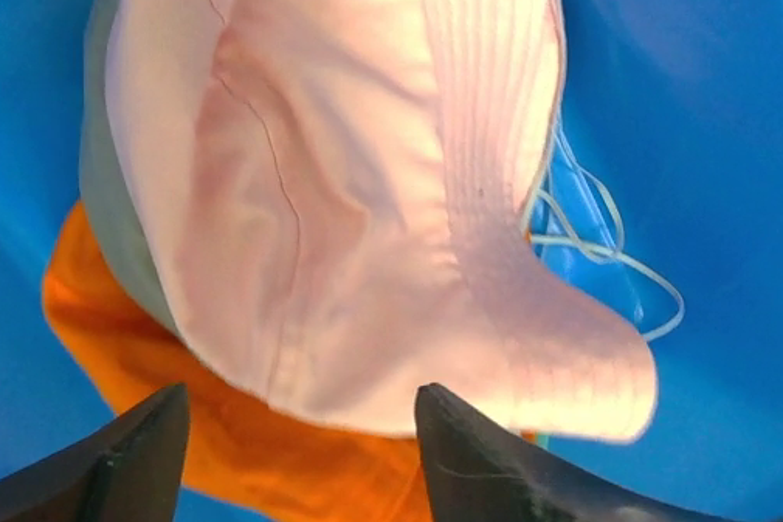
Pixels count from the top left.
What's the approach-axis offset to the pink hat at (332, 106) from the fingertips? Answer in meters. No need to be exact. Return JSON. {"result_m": 0.09}
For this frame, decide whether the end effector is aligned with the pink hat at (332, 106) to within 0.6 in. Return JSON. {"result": false}
